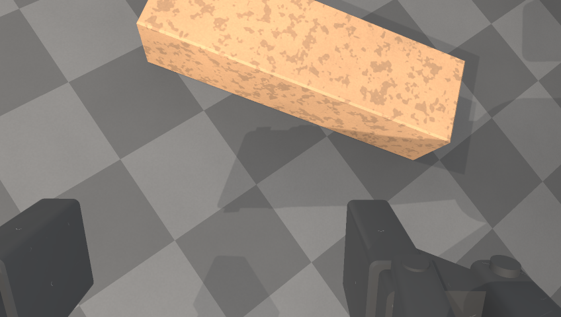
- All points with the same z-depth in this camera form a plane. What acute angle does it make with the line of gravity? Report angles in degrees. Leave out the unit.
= 72
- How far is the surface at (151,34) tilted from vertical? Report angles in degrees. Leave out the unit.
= 0
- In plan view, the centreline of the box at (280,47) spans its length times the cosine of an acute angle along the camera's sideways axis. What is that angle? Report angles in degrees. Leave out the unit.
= 18
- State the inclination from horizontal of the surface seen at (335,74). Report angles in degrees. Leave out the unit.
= 0
